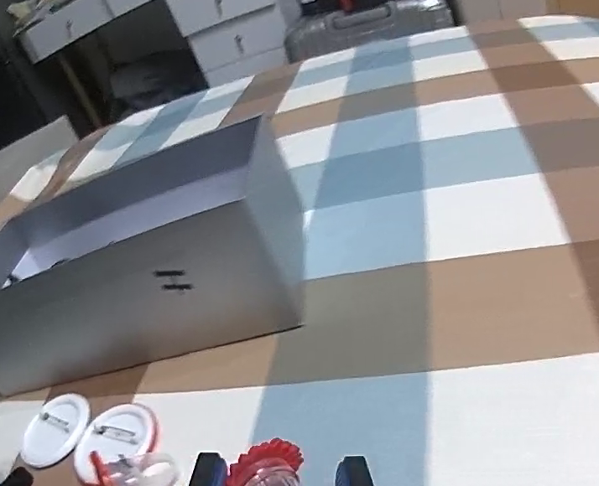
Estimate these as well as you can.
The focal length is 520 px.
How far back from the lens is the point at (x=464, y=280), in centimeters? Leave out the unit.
20.6
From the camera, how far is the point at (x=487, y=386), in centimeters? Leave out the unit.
16.0
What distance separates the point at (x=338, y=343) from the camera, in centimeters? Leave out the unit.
20.0
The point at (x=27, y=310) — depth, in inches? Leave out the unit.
8.4
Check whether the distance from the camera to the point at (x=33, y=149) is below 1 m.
yes
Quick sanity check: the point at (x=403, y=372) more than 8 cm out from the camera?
yes
